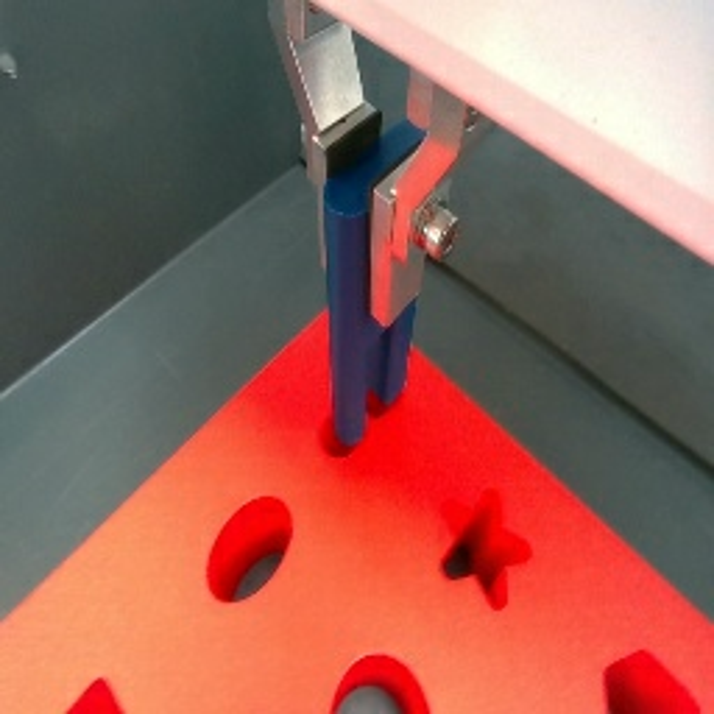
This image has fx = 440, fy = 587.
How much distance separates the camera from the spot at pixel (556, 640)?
16.1 cm

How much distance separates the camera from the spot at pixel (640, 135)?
6.1 cm

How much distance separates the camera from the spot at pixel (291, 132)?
37.0 cm

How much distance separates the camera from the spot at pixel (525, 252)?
29.4 cm

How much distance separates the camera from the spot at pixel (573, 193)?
27.9 cm

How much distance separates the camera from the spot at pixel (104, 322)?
29.0 cm

